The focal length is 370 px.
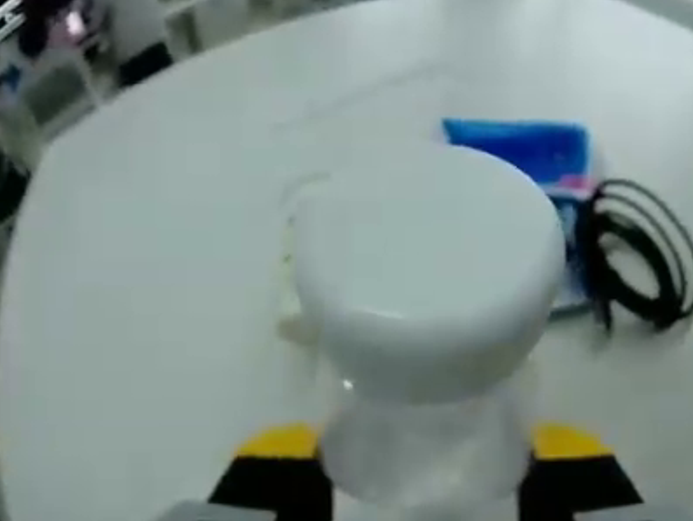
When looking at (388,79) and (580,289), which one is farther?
(388,79)

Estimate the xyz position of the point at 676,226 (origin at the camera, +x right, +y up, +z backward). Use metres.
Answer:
(0.294, 0.035, -0.238)

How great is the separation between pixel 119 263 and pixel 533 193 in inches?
14.45

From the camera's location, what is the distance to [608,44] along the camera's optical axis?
59.0 centimetres

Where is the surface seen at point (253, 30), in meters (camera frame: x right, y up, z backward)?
(-0.846, 1.855, -2.579)

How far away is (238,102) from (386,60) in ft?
0.797

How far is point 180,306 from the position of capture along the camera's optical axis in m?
0.271

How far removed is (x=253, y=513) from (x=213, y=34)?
3159 mm

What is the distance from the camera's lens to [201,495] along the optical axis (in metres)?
0.176

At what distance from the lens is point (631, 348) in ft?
0.602

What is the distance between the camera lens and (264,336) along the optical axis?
0.792 feet

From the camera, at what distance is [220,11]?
7.601 ft

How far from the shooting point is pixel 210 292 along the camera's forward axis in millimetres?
275

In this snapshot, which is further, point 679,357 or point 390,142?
point 390,142

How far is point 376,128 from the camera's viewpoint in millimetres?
391

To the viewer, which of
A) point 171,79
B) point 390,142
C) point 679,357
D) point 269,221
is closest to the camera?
point 679,357

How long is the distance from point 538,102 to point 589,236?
0.959ft

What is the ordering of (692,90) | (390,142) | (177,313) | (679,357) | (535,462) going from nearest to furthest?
(535,462) < (679,357) < (177,313) < (390,142) < (692,90)

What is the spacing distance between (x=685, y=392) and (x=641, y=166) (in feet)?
0.847

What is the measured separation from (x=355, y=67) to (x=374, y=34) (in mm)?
206

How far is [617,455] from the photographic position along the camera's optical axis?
14.5 cm

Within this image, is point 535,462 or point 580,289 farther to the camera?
point 580,289

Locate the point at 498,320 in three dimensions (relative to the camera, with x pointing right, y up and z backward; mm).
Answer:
(23, -9, -54)
